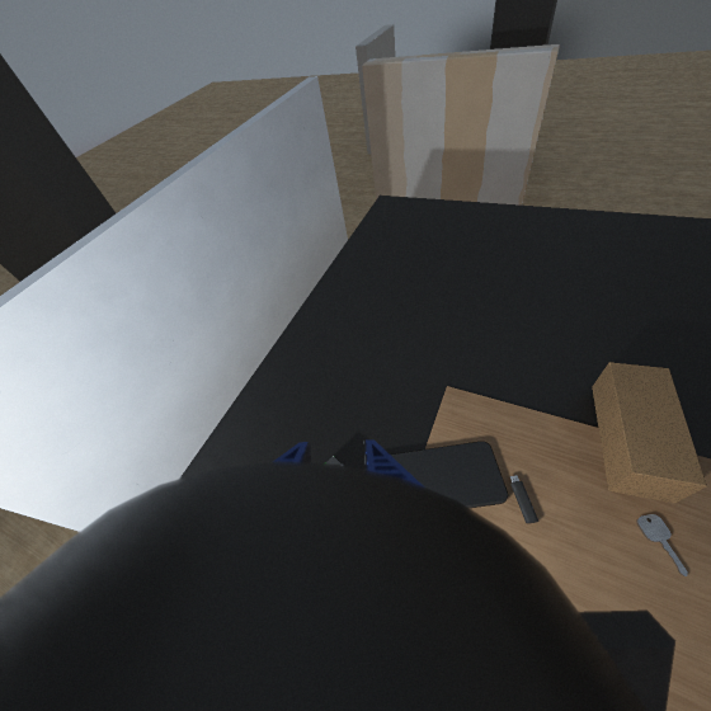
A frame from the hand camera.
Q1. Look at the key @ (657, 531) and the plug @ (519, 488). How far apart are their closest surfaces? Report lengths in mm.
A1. 92

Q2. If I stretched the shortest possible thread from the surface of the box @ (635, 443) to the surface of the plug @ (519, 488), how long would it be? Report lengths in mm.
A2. 82

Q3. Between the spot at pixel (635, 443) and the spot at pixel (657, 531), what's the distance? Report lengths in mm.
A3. 85

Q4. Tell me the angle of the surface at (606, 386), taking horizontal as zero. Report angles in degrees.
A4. 90

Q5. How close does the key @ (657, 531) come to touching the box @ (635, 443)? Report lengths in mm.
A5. 16

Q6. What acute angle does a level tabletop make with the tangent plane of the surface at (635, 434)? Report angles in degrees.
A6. 0

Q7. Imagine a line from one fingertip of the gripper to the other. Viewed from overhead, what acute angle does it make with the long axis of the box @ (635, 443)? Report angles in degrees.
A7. 74

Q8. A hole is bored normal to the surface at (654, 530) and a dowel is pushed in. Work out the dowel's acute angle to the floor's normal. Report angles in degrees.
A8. 0

